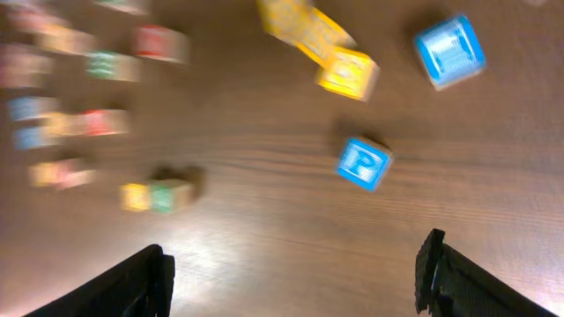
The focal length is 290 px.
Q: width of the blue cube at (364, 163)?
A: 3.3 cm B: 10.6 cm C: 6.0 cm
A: A: 3.3 cm
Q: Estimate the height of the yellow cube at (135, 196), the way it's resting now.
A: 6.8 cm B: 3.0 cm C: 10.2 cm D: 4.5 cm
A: B: 3.0 cm
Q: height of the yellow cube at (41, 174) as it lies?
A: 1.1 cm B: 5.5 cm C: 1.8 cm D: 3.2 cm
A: D: 3.2 cm
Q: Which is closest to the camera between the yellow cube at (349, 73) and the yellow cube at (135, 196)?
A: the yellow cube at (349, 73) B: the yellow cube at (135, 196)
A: A: the yellow cube at (349, 73)
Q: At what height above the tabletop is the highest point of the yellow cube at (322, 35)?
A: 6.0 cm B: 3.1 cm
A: B: 3.1 cm
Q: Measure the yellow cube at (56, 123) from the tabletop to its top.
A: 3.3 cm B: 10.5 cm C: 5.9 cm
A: A: 3.3 cm
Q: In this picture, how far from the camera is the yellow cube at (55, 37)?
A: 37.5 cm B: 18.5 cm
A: A: 37.5 cm
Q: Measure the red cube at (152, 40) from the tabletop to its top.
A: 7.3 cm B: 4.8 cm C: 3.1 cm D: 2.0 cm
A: C: 3.1 cm
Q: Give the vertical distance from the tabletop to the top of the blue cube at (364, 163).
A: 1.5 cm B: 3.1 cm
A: B: 3.1 cm
